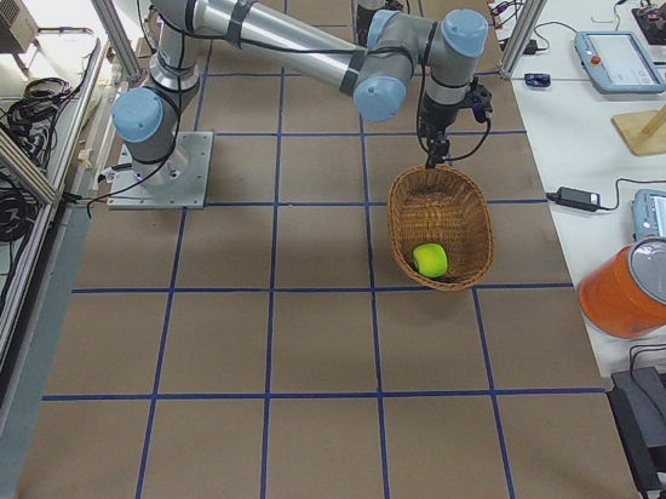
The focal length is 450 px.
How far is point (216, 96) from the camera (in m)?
1.374
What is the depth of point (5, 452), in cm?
161.0
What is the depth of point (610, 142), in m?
1.380
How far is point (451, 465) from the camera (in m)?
0.878
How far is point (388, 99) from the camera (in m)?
0.690
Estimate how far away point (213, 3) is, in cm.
69.3
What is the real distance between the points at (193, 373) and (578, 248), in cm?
103.0
